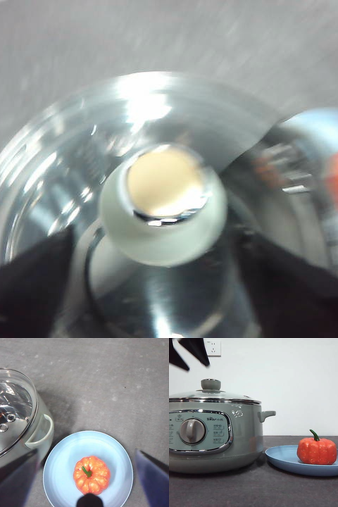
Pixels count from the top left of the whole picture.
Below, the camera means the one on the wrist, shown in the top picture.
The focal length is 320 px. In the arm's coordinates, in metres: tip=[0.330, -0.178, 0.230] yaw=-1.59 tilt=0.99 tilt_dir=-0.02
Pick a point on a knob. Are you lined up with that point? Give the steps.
Knob: pixel (163, 204)
Where the gripper would land, going straight down: (155, 331)
Gap right in the picture ≈ 0.004 m
Gap up in the picture ≈ 0.028 m
Picture right, in the arm's axes = (cos(yaw), sin(yaw)) = (cos(-1.59), sin(-1.59)) = (-0.019, -1.000)
Picture up, in the arm's axes = (-sin(yaw), cos(yaw)) = (1.000, -0.019)
Move = gap right * picture right + gap up * picture up = 0.004 * (-0.019, -1.000) + 0.028 * (1.000, -0.019) = (0.028, -0.005) m
Goal = tip + move = (0.330, -0.178) + (0.028, -0.005) = (0.358, -0.183) m
Length of the move = sqrt(0.028^2 + (-0.005)^2) = 0.028 m
Lined up (within 0.02 m)? 0.028 >= 0.02, so no
